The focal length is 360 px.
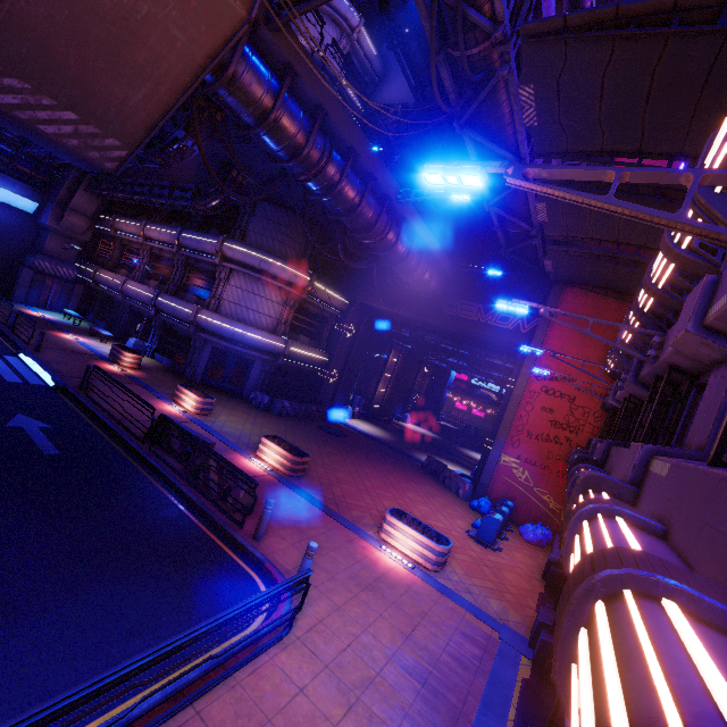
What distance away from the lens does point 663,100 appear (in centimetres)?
776

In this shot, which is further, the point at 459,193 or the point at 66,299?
the point at 66,299

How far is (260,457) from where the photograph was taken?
14.6 meters

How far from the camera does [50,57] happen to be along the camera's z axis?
6875 millimetres

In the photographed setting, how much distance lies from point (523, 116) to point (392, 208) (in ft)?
27.2

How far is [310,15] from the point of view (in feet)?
94.7

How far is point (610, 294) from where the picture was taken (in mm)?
18000

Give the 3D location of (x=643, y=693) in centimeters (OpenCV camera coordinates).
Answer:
(79, 94, 103)

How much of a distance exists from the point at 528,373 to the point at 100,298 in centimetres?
3377

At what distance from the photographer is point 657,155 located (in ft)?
29.9

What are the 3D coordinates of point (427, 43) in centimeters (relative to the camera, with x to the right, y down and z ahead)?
(279, -1390, 1580)

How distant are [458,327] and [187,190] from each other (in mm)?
18441

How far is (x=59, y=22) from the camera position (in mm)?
6508

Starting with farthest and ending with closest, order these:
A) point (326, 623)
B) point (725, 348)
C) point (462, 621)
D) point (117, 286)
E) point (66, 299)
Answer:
point (66, 299) > point (117, 286) > point (462, 621) > point (326, 623) > point (725, 348)

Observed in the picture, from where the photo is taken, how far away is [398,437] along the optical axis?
3067 centimetres

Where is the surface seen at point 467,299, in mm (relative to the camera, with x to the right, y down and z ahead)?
(6737, -4160, 23562)

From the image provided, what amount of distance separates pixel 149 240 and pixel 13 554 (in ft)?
88.3

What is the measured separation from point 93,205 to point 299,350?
21389 millimetres

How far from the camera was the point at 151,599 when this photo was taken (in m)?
6.60

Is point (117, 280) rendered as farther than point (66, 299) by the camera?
No

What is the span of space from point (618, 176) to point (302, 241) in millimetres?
22472

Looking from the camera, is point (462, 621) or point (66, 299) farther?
point (66, 299)

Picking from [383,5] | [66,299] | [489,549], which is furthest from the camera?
[66,299]
